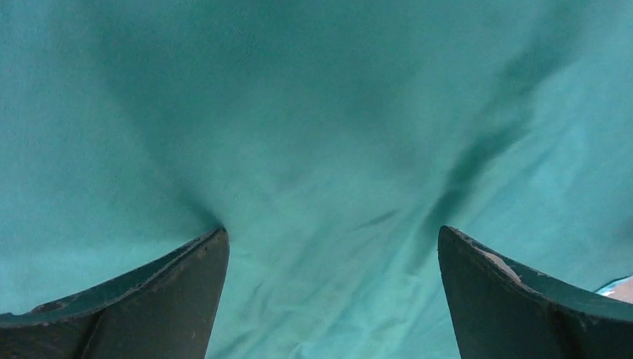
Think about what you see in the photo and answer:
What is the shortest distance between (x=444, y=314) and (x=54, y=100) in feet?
0.790

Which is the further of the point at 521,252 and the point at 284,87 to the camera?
the point at 521,252

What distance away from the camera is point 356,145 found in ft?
0.462

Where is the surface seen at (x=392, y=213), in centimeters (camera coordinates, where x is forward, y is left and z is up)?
(16.9, -3.6, -1.6)

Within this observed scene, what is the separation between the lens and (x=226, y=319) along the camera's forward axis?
0.189m

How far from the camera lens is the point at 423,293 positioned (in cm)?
21.9

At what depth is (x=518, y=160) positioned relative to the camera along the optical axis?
167mm

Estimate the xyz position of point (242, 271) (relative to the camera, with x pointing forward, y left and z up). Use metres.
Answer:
(0.169, 0.034, -0.043)

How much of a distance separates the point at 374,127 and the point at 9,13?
108mm

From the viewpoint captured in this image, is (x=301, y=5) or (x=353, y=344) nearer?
(x=301, y=5)

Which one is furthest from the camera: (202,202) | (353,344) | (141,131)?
(353,344)

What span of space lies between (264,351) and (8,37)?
0.190m

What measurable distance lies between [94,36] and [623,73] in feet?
0.644

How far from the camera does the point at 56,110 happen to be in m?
0.109

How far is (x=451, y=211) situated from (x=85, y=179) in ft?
0.506

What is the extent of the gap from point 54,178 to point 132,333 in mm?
70

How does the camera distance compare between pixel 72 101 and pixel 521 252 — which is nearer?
pixel 72 101

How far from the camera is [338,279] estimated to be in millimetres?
190

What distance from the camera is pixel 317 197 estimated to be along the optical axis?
0.500 feet

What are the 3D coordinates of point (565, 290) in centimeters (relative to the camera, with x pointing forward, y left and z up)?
(8.0, -5.8, -2.6)

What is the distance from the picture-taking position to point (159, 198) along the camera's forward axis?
135 mm

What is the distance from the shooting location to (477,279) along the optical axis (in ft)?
0.339

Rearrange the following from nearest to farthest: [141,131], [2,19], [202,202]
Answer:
1. [2,19]
2. [141,131]
3. [202,202]
